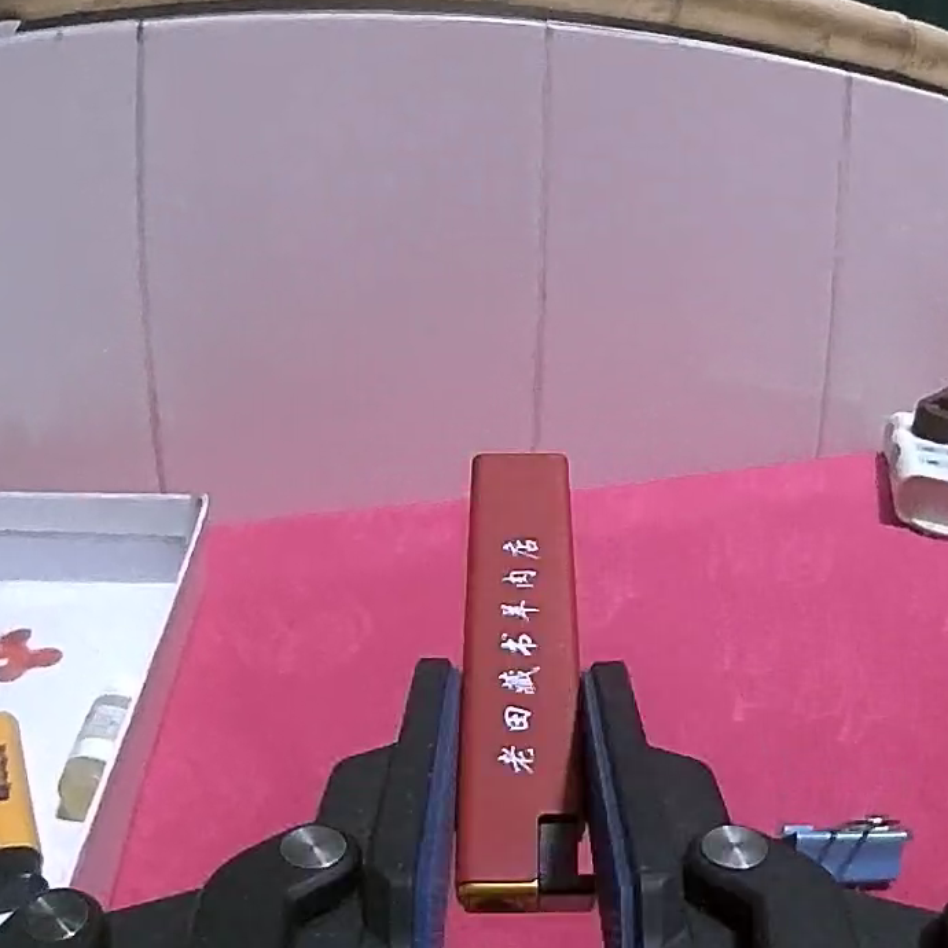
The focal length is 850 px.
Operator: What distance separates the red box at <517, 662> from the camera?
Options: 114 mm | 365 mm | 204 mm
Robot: 114 mm
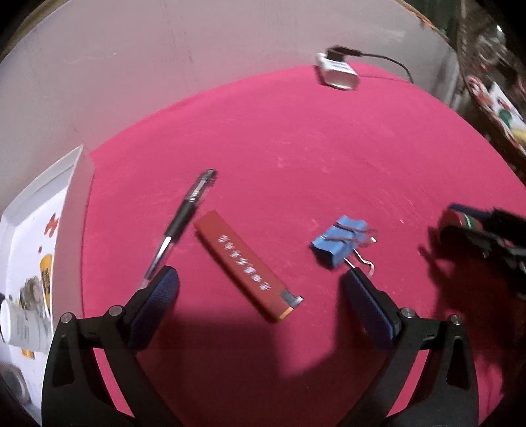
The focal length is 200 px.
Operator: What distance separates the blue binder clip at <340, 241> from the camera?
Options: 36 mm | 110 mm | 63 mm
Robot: 110 mm
